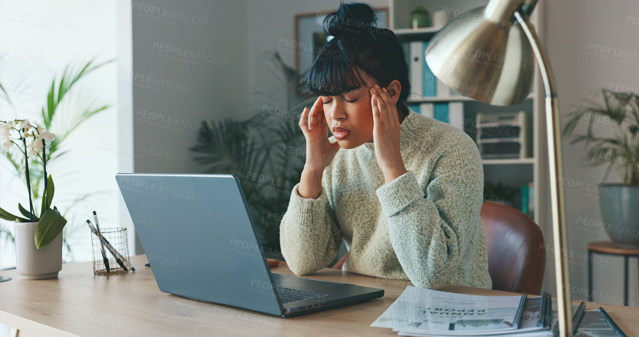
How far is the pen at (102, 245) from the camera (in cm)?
117.5
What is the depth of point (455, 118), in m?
2.479
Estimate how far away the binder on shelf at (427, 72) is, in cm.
252.9
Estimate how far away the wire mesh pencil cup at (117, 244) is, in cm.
118.7
